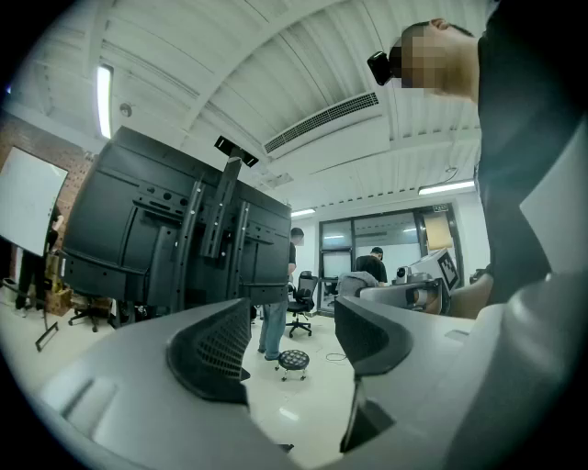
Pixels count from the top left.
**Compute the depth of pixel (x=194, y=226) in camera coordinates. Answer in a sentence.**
In this image, the depth of pixel (x=194, y=226) is roughly 0.44 meters.

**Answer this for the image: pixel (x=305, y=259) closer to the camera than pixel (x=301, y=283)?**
no

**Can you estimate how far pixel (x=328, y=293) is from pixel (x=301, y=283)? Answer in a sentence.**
The Euclidean distance from pixel (x=301, y=283) to pixel (x=328, y=293) measures 1.35 meters.

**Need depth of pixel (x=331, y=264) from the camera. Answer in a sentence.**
Pixel (x=331, y=264) has a depth from the camera of 3.76 meters.

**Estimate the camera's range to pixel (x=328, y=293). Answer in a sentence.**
The camera sees pixel (x=328, y=293) at a depth of 3.75 meters.

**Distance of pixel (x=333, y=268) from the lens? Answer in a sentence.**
The depth of pixel (x=333, y=268) is 3.71 meters.

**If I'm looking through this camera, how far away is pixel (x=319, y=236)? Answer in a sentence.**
The photo places pixel (x=319, y=236) at a depth of 4.09 meters.

